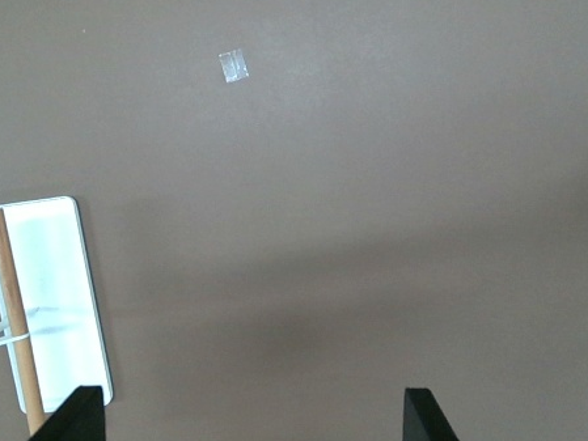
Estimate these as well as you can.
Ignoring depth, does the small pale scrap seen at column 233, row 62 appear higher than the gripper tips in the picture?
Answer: yes
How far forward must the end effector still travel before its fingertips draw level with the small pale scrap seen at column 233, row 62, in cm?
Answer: 38.4
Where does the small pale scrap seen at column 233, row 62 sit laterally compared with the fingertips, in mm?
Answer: left: 47
